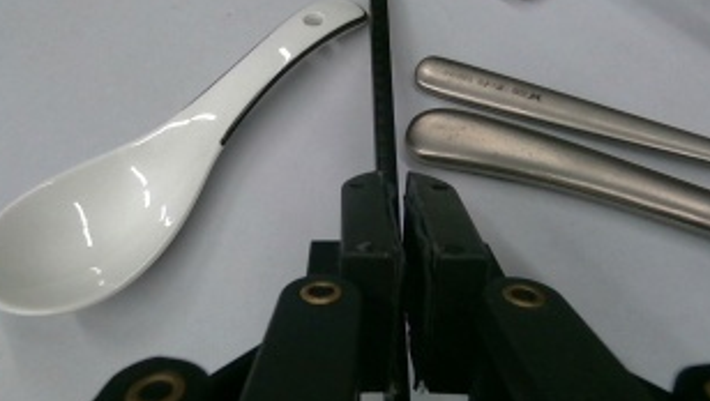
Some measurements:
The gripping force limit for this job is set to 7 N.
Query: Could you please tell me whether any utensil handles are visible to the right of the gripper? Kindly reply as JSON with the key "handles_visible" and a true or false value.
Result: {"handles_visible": true}
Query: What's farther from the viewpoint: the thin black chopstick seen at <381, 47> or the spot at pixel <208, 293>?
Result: the thin black chopstick seen at <381, 47>
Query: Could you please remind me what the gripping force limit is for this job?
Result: 7 N
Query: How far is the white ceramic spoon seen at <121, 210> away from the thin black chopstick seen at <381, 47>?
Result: around 3.6 in
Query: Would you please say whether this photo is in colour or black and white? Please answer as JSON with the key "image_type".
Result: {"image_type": "colour"}
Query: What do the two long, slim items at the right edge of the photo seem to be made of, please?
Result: They seem to be made of metal with a dull, silvery finish.
